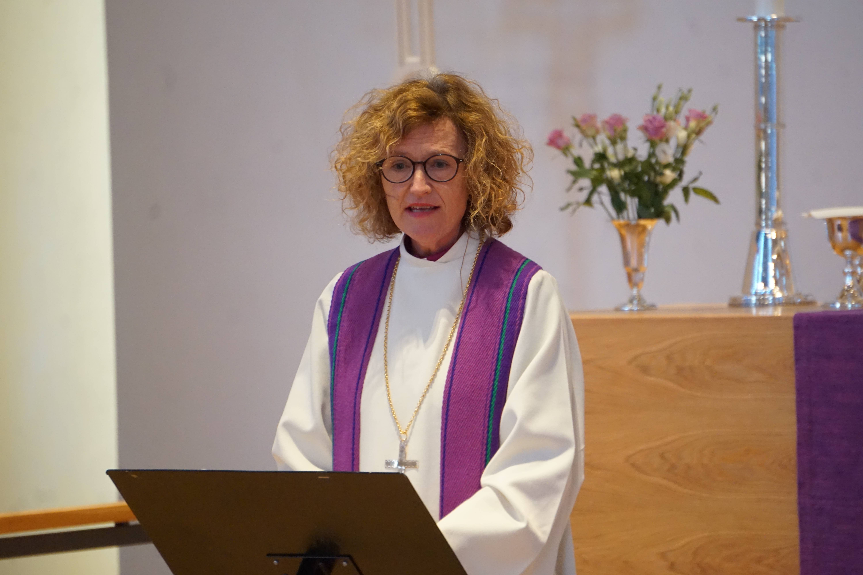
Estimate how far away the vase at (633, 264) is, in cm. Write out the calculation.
Edges: (638, 219), (641, 310)
Physical size ~ 16.2 cm
Size in pixels = sqrt((641 - 638)**2 + (310 - 219)**2) = 91 px
Focal length ~ 7480 px
Depth = focal length * physical size / size in pixels = 7480 * 16.2 / 91 = 1331.6 cm
